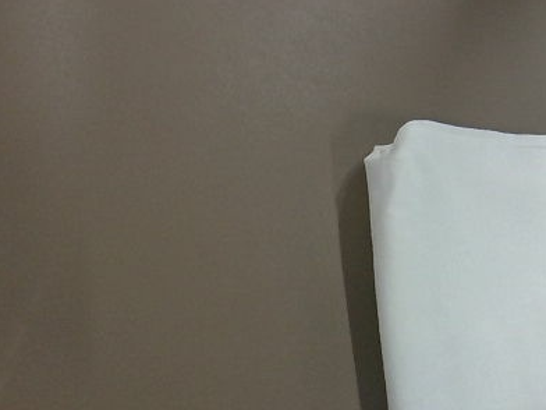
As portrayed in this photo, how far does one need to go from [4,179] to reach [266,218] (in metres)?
0.118

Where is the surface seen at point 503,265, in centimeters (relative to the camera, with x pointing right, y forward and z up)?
(12.2, 34.4, -3.2)

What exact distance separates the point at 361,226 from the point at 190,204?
0.088m

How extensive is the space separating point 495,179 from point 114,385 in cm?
22.7

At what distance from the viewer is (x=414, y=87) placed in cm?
36.8

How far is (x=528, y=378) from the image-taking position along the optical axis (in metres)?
0.327

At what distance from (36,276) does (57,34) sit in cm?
11.6

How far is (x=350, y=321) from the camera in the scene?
30.7 centimetres

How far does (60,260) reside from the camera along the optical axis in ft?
0.885

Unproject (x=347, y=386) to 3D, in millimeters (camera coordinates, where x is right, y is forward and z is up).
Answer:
(34, 296, -83)

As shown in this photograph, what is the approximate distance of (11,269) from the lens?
262mm

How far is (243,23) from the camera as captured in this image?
0.341 metres

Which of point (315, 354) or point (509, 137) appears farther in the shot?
point (509, 137)

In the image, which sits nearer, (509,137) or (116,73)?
(116,73)

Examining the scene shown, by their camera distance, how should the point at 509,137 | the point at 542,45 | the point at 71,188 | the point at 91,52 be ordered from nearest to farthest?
the point at 71,188
the point at 91,52
the point at 509,137
the point at 542,45

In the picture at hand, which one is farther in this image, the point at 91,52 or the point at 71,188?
the point at 91,52

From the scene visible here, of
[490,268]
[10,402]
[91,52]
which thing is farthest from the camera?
[490,268]

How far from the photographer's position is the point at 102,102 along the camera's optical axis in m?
0.300

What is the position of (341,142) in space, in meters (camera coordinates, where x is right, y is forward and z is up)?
(0.036, 0.339, 0.032)

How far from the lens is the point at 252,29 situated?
342mm

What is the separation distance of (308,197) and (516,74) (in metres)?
0.169

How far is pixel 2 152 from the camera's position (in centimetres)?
27.6

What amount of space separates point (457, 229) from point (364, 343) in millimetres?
81
